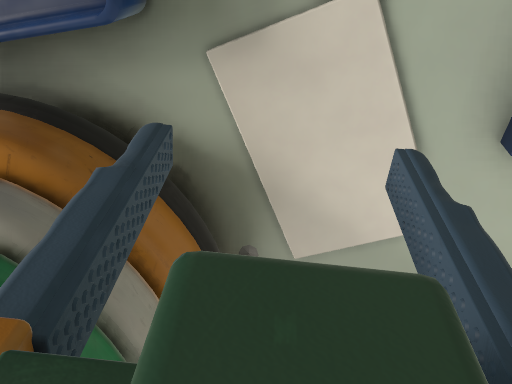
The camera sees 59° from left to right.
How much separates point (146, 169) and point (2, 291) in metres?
0.056

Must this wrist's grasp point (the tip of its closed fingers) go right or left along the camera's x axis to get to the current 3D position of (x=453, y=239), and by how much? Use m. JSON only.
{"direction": "right", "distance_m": 0.041}

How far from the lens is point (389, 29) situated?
342 mm

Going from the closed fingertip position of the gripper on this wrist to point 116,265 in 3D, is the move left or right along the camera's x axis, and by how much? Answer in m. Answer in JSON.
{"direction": "left", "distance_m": 0.045}

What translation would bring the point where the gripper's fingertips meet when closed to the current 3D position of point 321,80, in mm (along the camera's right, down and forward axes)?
(44, -77, 196)

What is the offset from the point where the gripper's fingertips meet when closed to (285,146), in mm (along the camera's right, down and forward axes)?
(17, -27, 229)

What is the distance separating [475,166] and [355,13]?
0.166 metres

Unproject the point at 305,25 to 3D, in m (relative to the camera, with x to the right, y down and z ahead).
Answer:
(0.038, -0.128, 0.345)

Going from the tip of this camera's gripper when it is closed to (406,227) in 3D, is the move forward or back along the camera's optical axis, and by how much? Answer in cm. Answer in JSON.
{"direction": "back", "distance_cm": 2.8}

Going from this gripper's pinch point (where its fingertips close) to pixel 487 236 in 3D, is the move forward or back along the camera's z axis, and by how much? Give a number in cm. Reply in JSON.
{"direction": "back", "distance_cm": 5.1}

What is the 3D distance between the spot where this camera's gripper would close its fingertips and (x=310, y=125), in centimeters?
22.4

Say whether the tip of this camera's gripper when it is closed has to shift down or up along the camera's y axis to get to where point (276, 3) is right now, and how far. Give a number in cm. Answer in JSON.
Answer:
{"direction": "up", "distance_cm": 13.2}

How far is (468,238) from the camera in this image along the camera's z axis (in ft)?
0.375

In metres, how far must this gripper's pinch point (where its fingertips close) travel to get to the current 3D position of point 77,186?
0.216

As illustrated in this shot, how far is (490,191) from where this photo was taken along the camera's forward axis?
1.288 ft

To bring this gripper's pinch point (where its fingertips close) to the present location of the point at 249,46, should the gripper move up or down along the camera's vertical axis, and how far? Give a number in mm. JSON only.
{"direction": "up", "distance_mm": 103}

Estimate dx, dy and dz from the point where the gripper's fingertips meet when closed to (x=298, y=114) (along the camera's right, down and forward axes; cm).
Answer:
(2.7, -5.3, 21.3)

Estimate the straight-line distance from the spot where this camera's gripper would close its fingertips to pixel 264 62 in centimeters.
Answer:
21.7

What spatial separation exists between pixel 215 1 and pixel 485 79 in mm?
219

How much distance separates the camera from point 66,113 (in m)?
0.380
